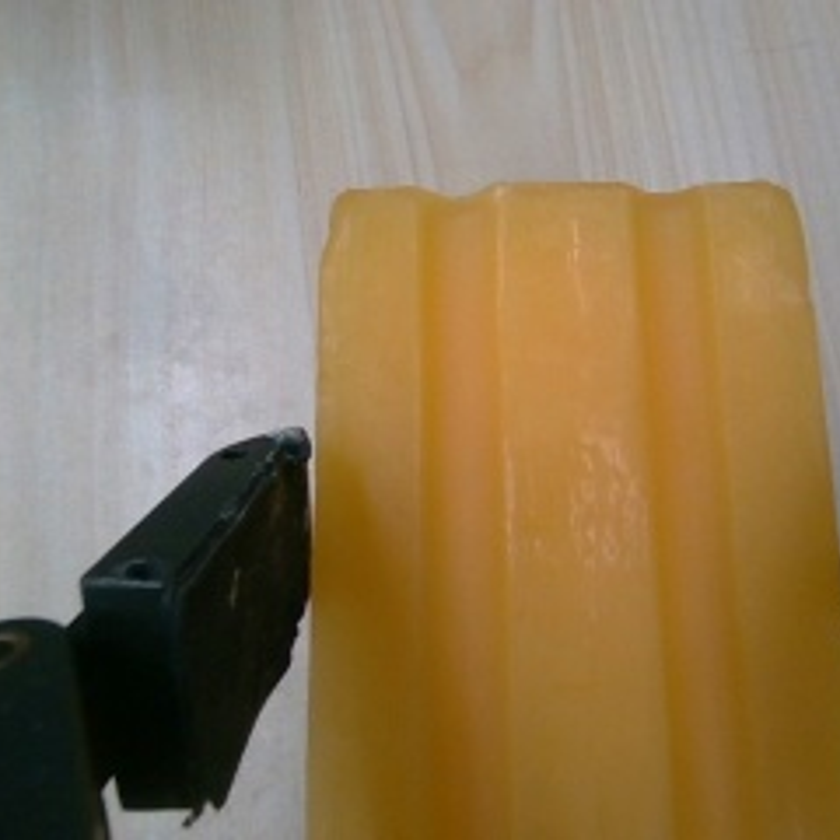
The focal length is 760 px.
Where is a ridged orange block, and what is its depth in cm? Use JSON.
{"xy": [586, 526], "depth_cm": 10.1}
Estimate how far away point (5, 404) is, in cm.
19.5
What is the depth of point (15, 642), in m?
0.06
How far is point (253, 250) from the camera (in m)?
0.20
